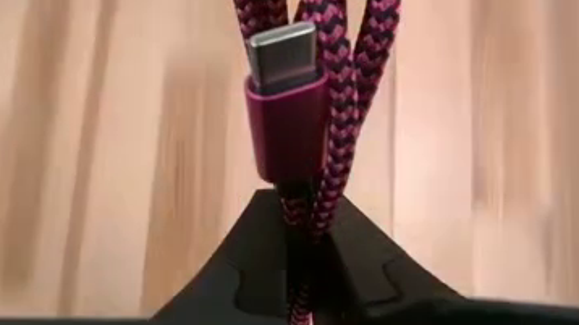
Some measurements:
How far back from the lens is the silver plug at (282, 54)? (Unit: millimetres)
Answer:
approx. 72 millimetres
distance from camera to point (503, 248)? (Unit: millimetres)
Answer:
approx. 306 millimetres
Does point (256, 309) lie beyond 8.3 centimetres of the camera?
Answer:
no
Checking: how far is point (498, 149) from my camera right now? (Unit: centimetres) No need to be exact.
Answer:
approx. 31 centimetres
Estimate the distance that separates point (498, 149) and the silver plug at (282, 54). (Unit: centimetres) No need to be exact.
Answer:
approx. 27 centimetres
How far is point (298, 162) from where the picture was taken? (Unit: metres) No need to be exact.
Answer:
approx. 0.08 metres
